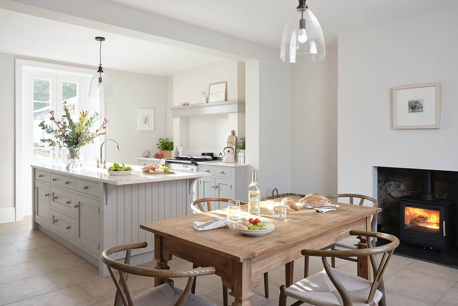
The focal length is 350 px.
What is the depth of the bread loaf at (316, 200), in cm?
251.6
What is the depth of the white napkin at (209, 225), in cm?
192.1
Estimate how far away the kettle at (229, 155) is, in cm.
518.4
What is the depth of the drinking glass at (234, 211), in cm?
209.8
